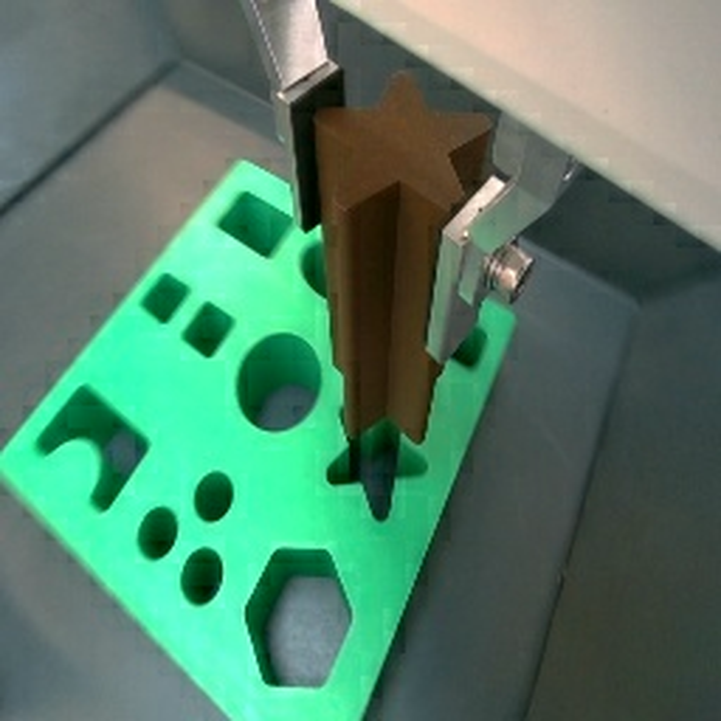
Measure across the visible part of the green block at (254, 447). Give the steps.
Real size ≈ 23.0 cm
Opposite edges: (84, 350), (427, 546)
Apparent size = √((427 − 84)² + (546 − 350)²) = 395 px
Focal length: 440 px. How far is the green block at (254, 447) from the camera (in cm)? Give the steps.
Distance = focal length × real size / apparent size = 440 × 23.0 / 395 = 25.6 cm
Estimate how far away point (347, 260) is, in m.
0.123
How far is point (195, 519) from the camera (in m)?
0.235
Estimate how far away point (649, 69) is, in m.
0.061
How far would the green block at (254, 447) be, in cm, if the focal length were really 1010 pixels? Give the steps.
Distance = focal length × real size / apparent size = 1010 × 23.0 / 395 = 58.8 cm
